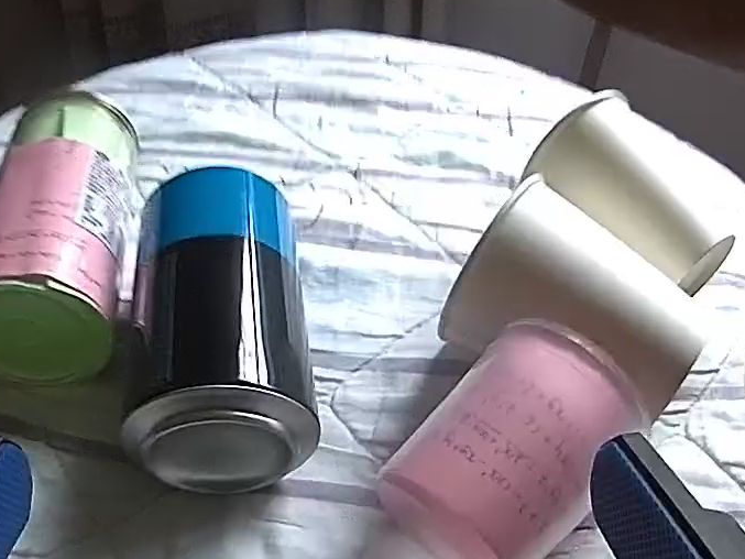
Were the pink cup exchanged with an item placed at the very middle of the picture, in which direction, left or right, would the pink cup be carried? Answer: Left
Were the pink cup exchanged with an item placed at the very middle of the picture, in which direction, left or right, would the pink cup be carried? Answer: Left
